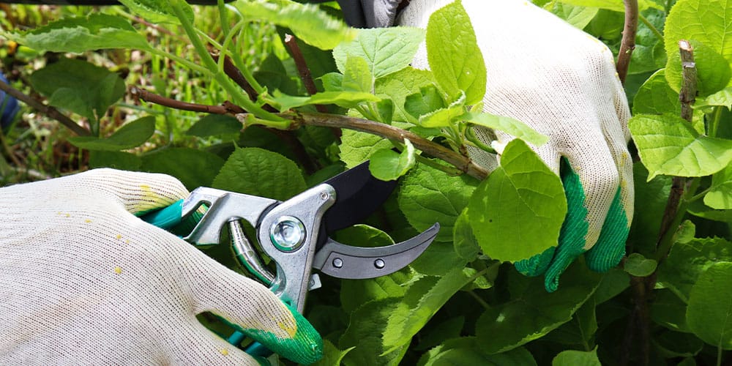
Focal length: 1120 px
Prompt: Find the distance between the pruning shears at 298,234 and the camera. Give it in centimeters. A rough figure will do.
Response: 57

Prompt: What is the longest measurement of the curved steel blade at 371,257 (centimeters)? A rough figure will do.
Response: 6

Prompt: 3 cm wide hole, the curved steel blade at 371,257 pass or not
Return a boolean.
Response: True

